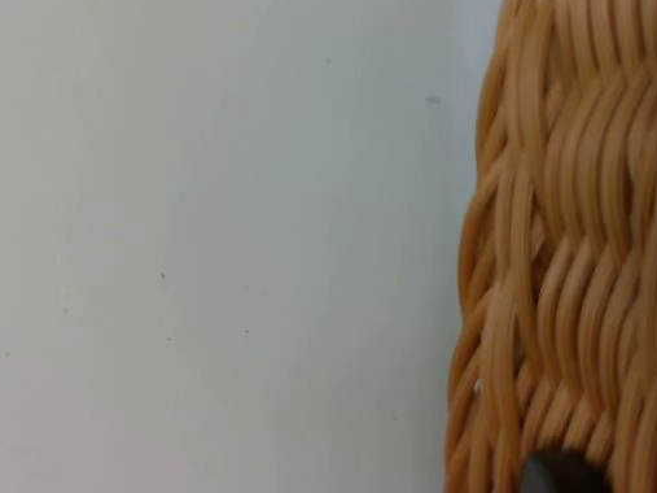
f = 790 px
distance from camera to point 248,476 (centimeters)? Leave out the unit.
28.0
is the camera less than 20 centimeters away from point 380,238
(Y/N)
N.
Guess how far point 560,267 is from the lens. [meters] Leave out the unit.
0.107
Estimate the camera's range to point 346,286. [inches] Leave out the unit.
11.5
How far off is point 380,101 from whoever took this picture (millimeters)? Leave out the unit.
293
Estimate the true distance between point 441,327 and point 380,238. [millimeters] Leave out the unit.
48
